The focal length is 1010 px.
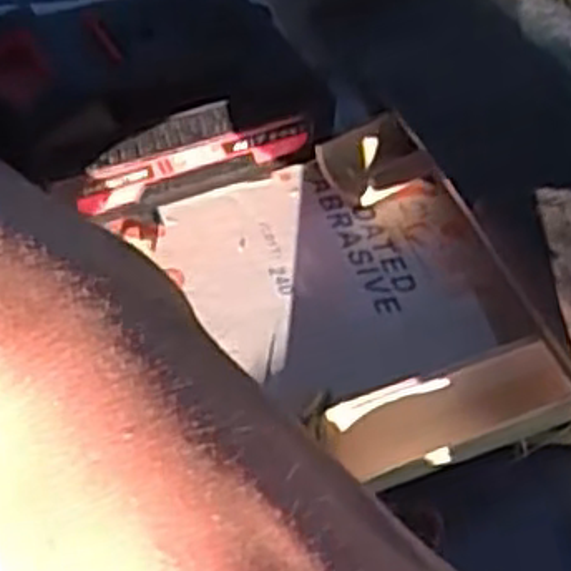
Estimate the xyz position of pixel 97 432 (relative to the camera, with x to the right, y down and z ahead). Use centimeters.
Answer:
(-2.8, 2.2, 14.8)

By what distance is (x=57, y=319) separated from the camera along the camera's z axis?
0.157 m

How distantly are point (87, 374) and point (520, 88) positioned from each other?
26.6 cm

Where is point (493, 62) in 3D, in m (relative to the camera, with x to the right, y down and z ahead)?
(0.079, -0.085, 0.392)

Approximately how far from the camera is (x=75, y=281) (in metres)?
0.164

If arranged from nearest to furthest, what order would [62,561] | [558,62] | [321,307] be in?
1. [62,561]
2. [321,307]
3. [558,62]

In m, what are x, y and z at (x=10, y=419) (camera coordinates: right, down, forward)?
(-0.041, 0.020, 0.148)

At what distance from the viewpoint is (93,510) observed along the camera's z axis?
0.142m

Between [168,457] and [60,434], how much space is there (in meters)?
0.016

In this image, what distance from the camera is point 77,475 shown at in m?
0.144

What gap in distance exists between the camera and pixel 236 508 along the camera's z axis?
148 mm

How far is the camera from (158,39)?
1.093ft

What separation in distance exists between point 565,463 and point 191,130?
6.01 inches

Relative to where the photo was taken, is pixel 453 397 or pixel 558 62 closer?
pixel 453 397

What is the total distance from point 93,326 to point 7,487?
0.093 feet

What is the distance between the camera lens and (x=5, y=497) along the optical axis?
145mm

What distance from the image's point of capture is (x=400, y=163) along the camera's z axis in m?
0.351

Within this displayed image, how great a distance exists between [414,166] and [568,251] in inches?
3.39

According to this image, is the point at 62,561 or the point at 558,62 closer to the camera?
the point at 62,561

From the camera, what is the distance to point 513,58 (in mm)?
393

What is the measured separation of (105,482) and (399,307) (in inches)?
7.47

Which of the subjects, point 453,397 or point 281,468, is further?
point 453,397

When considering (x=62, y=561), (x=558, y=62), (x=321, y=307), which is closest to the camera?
(x=62, y=561)
